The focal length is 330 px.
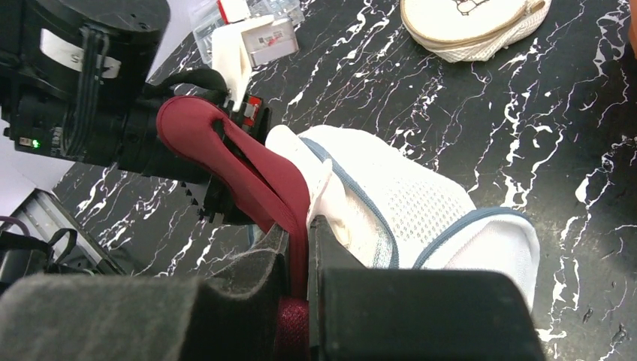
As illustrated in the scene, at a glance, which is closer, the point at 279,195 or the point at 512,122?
the point at 279,195

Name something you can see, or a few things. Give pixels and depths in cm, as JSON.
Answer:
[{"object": "bra", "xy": [256, 177], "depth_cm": 13.3}]

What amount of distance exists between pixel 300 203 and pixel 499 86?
14.26 inches

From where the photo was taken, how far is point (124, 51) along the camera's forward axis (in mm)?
148

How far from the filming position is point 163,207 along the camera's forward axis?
0.486 metres

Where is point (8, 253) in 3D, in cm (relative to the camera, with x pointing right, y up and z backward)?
(-34.0, -7.6, -35.3)

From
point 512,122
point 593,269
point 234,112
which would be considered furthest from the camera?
point 512,122

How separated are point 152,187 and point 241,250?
21.8cm

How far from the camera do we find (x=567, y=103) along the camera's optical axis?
349 mm

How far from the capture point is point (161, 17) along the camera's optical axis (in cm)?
15.4

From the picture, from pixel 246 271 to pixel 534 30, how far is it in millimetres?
485

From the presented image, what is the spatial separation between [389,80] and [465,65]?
0.098 meters

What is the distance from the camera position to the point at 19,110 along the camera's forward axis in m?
0.166

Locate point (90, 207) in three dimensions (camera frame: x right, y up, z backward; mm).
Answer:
(-389, -41, -549)

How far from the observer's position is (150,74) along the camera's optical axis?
69.1 centimetres

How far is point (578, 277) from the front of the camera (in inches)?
10.83

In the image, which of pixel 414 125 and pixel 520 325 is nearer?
pixel 520 325

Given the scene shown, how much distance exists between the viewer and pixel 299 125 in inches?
18.54
